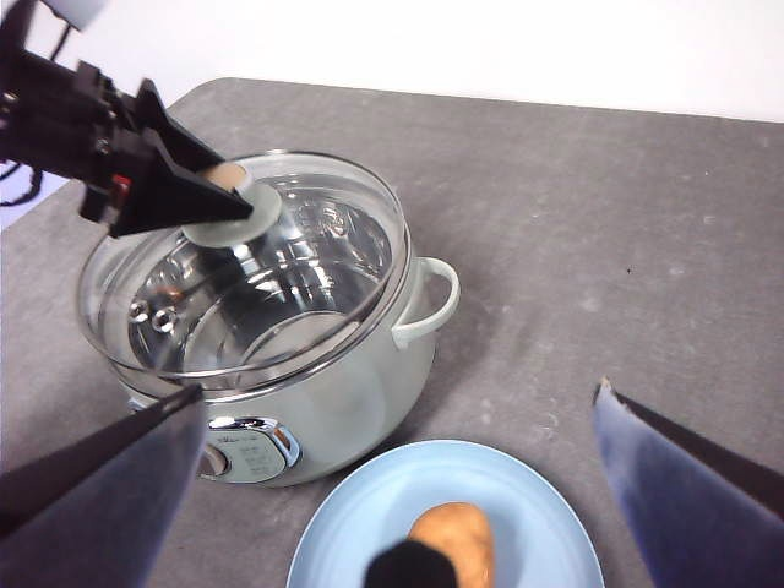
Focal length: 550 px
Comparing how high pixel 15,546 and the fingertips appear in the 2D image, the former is lower.
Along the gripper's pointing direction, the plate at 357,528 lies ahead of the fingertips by 0.194m.
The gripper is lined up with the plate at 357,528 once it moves 0.032m to the left and 0.229m down.
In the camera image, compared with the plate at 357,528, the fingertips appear higher.
